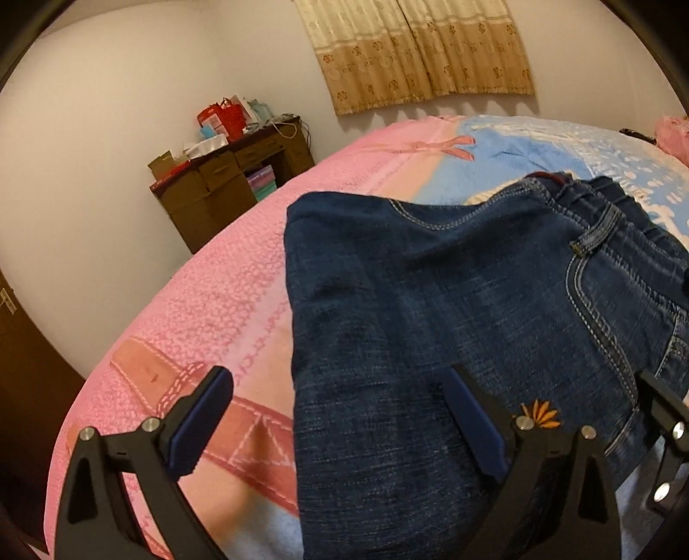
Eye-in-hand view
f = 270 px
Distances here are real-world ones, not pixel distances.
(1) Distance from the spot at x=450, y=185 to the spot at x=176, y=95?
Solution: 92.8 inches.
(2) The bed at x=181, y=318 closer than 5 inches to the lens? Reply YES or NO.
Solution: NO.
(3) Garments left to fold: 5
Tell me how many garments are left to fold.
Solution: There are 5 garments left to fold.
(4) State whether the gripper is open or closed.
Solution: Open
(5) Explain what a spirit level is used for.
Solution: A spirit level is used to check whether a surface is perfectly horizontal or vertical.
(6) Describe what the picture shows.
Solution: A dark blue denim garment lies on a bed with a colorful cover, with gripper fingers in front and a cluttered wooden desk and patterned curtains behind.
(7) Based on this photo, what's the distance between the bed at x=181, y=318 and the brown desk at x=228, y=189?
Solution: 57.9 inches.
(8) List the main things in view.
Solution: Denim garment, bed, desk, curtains, gripper fingers
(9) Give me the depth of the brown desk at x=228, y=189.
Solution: 55.5 inches.
